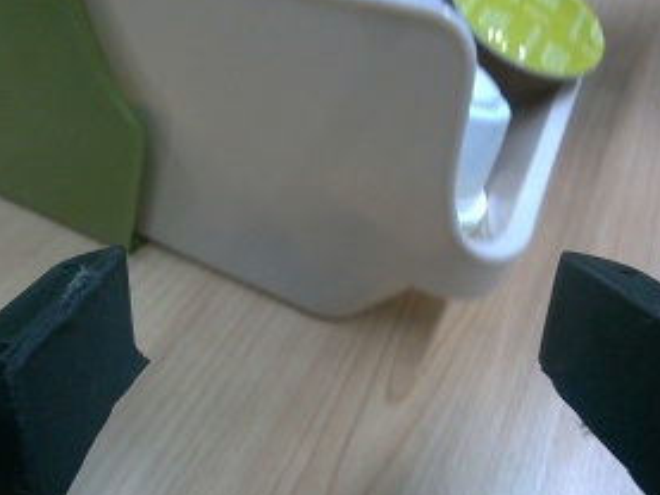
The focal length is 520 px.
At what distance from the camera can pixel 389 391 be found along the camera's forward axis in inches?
6.48

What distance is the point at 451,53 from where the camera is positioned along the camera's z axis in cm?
9.6

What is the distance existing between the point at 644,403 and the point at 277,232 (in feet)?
0.34

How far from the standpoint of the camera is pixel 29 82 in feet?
0.49

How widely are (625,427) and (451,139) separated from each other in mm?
60

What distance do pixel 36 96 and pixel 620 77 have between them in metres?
0.29

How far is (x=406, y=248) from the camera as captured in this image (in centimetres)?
13.6

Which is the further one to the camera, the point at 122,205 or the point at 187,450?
the point at 122,205

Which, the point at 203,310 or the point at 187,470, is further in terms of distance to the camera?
the point at 203,310

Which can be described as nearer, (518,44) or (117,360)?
(117,360)

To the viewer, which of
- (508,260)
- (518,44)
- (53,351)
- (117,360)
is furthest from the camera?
(518,44)

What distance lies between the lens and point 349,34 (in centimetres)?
10.0

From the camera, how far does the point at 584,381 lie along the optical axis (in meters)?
0.09

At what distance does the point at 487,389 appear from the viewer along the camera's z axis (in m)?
0.17

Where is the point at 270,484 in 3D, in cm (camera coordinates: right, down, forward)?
(-1.7, 6.7, 14.4)

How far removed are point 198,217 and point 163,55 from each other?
0.06 metres

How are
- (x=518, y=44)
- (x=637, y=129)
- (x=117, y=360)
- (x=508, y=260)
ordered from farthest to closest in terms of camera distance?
(x=637, y=129) > (x=518, y=44) > (x=508, y=260) > (x=117, y=360)

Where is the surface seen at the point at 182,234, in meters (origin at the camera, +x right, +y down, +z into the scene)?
(-0.053, -0.005, 0.182)

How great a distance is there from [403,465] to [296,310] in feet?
0.21

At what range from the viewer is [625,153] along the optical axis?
0.25 m

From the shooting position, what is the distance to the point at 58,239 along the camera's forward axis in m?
0.20

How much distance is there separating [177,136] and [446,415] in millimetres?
115

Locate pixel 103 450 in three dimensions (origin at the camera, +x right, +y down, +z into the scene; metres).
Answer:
(-0.068, 0.061, 0.148)
